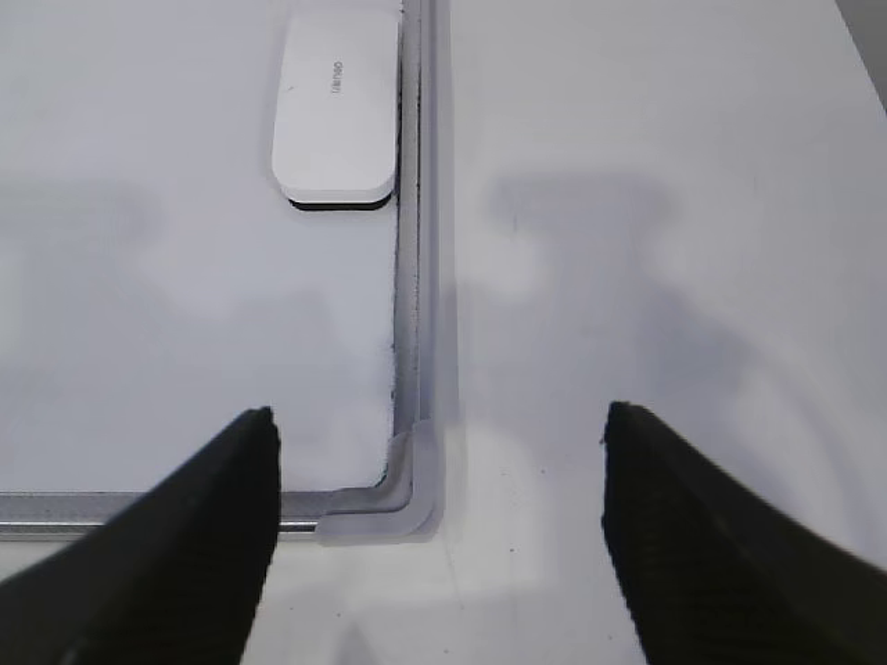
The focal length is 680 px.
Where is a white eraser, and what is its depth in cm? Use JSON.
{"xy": [334, 153], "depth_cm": 35.0}
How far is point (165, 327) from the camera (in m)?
0.323
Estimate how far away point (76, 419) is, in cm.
29.9
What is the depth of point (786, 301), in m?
0.341
